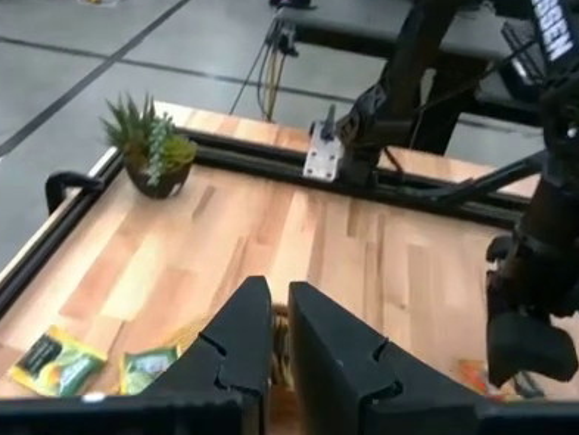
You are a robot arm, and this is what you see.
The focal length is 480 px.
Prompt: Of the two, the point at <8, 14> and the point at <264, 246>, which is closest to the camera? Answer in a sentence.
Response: Weighing the point at <8, 14> against the point at <264, 246> for camera distance, the nearer is the point at <264, 246>.

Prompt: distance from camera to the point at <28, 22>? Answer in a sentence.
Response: Looking through the camera, the point at <28, 22> is about 3308 millimeters away.

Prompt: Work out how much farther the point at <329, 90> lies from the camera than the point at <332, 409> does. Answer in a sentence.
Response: The depth of the point at <329, 90> exceeds that of the point at <332, 409> by 2964 millimeters.

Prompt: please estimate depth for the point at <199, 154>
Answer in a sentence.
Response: The depth of the point at <199, 154> is 776 millimeters.

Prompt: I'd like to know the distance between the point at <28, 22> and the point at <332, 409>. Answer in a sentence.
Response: The vector from the point at <28, 22> to the point at <332, 409> has a length of 4036 millimeters.

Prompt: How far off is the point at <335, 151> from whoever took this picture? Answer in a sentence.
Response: The range from the camera to the point at <335, 151> is 812 millimeters.

